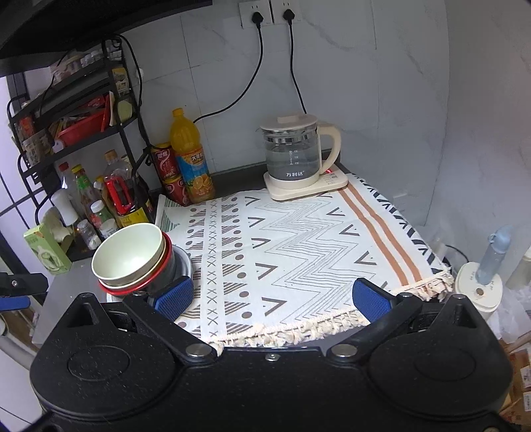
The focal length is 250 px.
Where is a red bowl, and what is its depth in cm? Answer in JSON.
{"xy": [166, 261], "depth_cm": 38.8}
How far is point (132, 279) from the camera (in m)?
0.341
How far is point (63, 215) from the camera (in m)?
0.523
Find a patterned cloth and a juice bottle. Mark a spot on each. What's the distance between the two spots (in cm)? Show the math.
Patterned cloth: at (275, 269), depth ≈ 47.7 cm
Juice bottle: at (185, 138), depth ≈ 60.2 cm
Offset across the image ≈ 38.9 cm
Depth offset = 60.2 - 47.7 = 12.5 cm
Straight-line distance = √(offset across the image² + depth offset²) = √(38.9² + 12.5²) = 40.9 cm
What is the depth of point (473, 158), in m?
0.731
